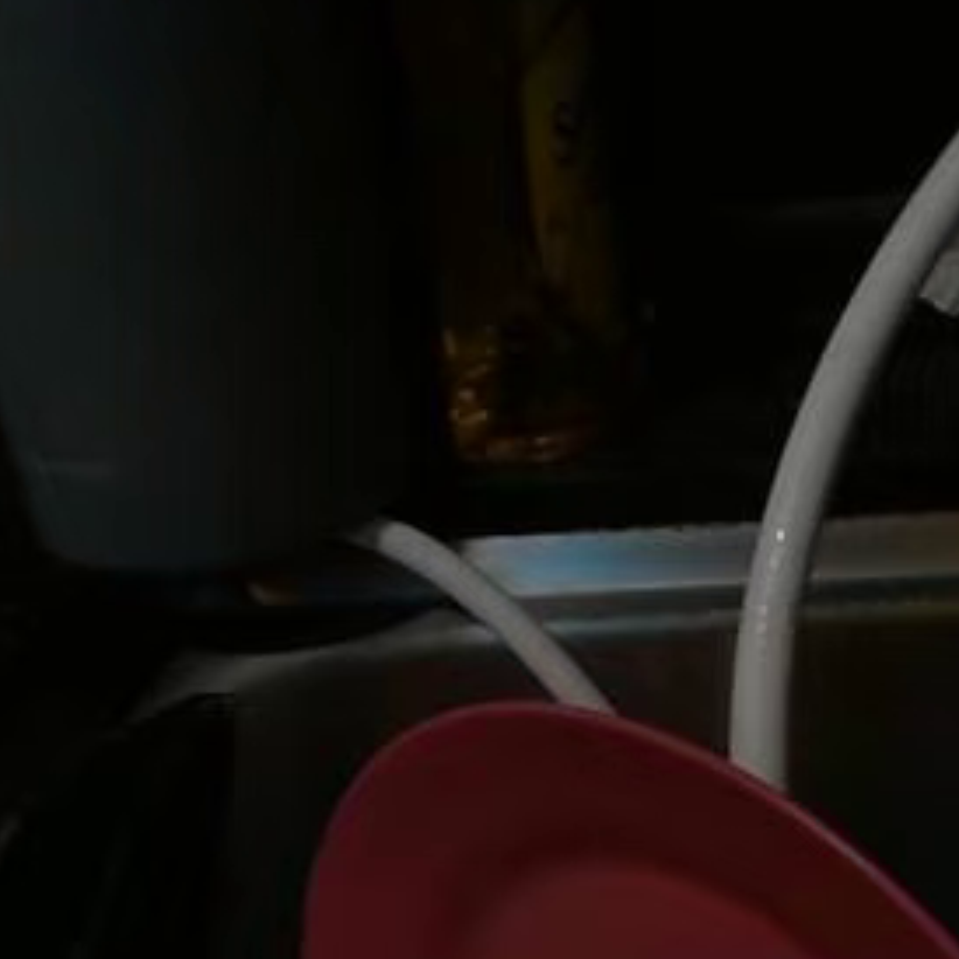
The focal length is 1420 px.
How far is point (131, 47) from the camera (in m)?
0.315
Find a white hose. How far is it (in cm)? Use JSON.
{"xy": [407, 547], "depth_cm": 38.2}
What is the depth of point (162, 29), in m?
0.316
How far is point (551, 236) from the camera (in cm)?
38.7
